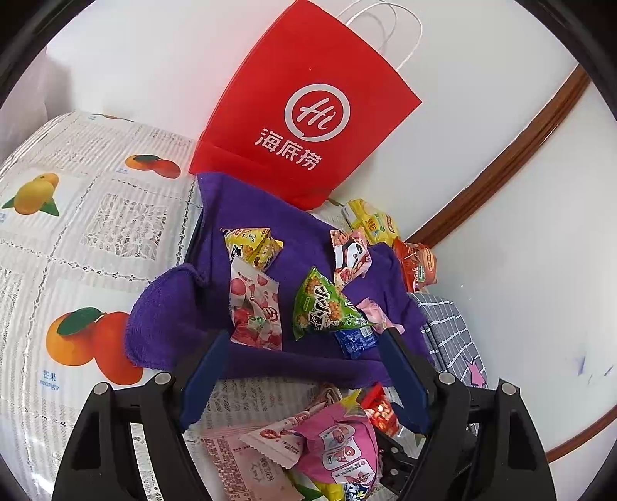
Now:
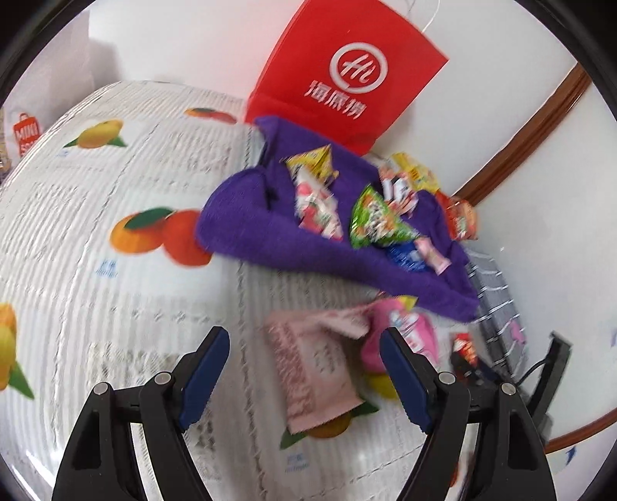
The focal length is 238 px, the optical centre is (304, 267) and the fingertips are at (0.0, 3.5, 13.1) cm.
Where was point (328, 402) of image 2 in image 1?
out of view
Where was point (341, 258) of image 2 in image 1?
[278, 365]
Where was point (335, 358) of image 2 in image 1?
[272, 470]
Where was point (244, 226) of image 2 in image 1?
[170, 344]
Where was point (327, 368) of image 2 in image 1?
[265, 478]
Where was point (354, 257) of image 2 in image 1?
[293, 362]
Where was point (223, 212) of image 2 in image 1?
[148, 327]
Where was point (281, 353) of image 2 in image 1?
[220, 466]
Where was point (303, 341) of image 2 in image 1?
[240, 456]
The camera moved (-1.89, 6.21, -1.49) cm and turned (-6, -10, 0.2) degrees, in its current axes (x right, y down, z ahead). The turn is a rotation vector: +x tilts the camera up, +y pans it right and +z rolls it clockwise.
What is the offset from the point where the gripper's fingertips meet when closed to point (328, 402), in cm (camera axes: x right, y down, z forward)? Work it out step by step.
Same point in image 1: out of view, so can't triangulate
Estimated depth ≈ 12.9 cm
Right of the camera ≈ 1.5 cm
Down from the camera ≈ 8.4 cm
From the fingertips = (right, down, depth) − fingertips = (1.5, 8.4, 12.9) − (0.0, 3.5, 13.1) = (1.5, 4.9, -0.2) cm
Is that point where the fingertips would close? no
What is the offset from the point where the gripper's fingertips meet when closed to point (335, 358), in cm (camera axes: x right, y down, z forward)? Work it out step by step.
Same point in image 1: (272, 470)
Lens distortion: too large to triangulate
Estimated depth ≈ 14.5 cm
Right of the camera ≈ 2.0 cm
Down from the camera ≈ 6.0 cm
From the fingertips = (right, down, depth) − fingertips = (2.0, 6.0, 14.5) − (0.0, 3.5, 13.1) = (2.0, 2.5, 1.4) cm
Is that point where the fingertips would close? no
